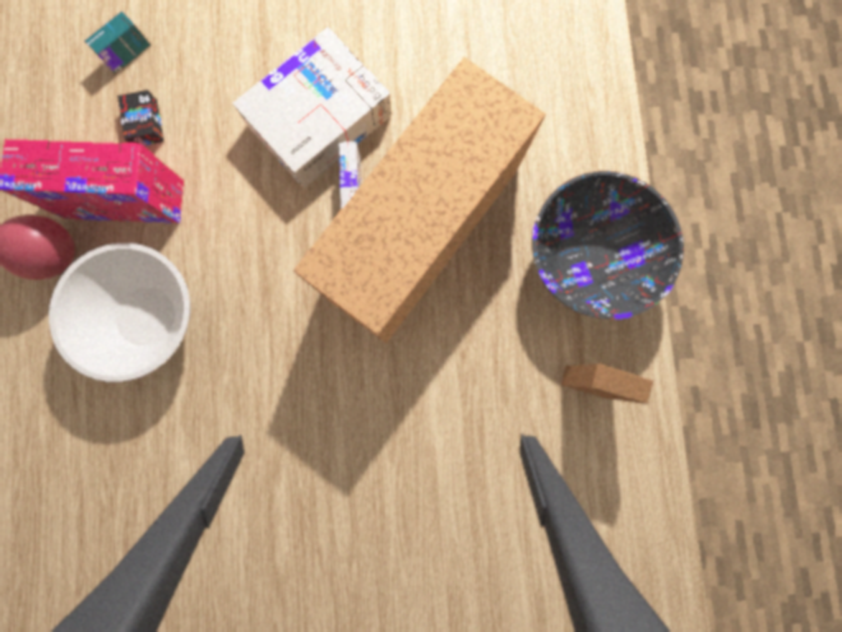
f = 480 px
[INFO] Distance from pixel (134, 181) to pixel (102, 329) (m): 0.163 m
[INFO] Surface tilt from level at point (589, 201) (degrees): 51 deg
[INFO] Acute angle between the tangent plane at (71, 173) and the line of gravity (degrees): 90 deg
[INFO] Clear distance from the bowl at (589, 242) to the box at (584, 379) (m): 0.047 m
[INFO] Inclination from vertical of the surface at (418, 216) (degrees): 90 deg
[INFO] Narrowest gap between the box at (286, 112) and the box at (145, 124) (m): 0.093 m
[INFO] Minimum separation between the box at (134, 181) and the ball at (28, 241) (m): 0.008 m
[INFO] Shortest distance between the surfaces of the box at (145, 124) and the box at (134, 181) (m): 0.035 m
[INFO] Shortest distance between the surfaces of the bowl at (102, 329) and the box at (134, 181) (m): 0.038 m
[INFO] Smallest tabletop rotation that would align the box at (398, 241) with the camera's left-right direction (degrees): 53 deg
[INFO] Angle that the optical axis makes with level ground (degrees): 83 deg
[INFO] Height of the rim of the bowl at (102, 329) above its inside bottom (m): 0.045 m
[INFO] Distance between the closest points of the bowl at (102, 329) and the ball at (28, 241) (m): 0.024 m
